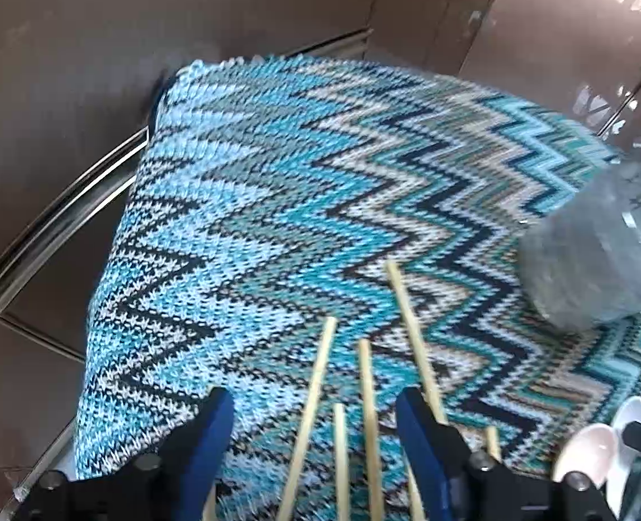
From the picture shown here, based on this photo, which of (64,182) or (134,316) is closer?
(134,316)

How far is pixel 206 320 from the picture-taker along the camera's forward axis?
0.538 feet

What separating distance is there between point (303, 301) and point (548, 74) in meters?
0.993

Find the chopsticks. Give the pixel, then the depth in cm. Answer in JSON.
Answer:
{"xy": [368, 431], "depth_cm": 14.6}

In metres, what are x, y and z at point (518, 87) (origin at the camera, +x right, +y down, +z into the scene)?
(0.568, -0.522, 0.804)

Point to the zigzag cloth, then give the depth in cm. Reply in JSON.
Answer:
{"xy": [264, 193], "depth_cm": 20.2}

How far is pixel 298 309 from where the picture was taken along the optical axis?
172 mm

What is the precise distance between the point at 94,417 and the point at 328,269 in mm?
145

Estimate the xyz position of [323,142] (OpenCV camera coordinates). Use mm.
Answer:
(2, -80, 226)

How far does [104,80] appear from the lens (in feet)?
0.653

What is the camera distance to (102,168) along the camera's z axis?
0.251 m

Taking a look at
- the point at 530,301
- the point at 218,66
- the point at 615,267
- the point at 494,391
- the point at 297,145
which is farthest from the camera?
the point at 218,66

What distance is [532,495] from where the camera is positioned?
0.060m

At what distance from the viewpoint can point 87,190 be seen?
249 mm

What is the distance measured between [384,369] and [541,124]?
299 mm

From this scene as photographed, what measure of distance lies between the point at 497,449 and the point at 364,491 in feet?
0.242

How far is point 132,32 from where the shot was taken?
18.8 cm

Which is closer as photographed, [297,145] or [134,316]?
[134,316]

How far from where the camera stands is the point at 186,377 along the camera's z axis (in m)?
0.149
